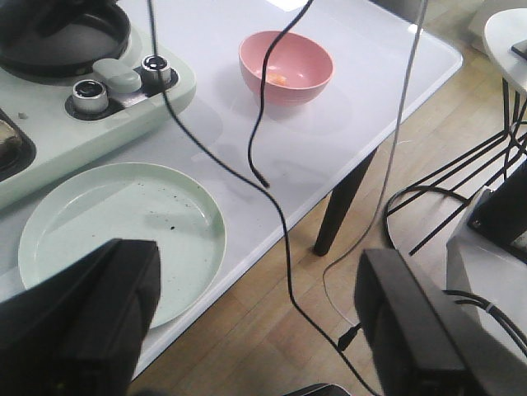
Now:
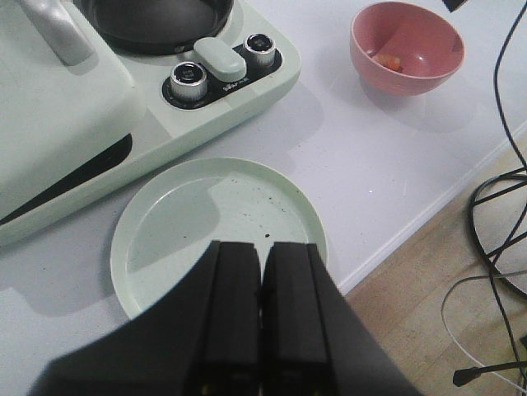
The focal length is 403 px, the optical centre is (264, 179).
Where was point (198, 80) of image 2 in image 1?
[98, 94]
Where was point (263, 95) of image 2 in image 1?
[161, 106]
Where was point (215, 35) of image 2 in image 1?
[116, 58]
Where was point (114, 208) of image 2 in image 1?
[23, 215]
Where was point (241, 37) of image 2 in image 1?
[140, 59]
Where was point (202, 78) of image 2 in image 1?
[102, 93]
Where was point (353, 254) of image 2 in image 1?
[251, 237]
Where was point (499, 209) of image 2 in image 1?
[409, 216]
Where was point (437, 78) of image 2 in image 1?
[312, 88]
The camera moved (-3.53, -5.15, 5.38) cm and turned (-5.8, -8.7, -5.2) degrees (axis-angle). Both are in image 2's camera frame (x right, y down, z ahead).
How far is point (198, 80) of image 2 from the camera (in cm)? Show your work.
In image 1: (98, 94)
Lens distortion: small
Without the rotation = (98, 94) rotated by (5.8, 8.7, 5.2) degrees = (172, 44)
Shift in y = 44 − 80 = -36 px
Pixels from centre = 44 − 179 = -135 px
Depth = (focal length × move down − pixels from centre × move ahead) / shift = (403 × (-5.15) − (-135) × 5.38) / (-36) = (-2075.45 − (-726.3)) / (-36) = -1349.15 / (-36) = 37.5 cm
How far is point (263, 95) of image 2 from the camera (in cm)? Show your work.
In image 1: (161, 106)
Lens distortion: small
Without the rotation = (161, 106) rotated by (5.8, 8.7, 5.2) degrees = (231, 59)
Shift in y = 59 − 95 = -36 px
Pixels from centre = 59 − 179 = -120 px
Depth = (focal length × move down − pixels from centre × move ahead) / shift = (403 × (-5.15) − (-120) × 5.38) / (-36) = (-2075.45 − (-645.6)) / (-36) = -1429.85 / (-36) = 39.7 cm
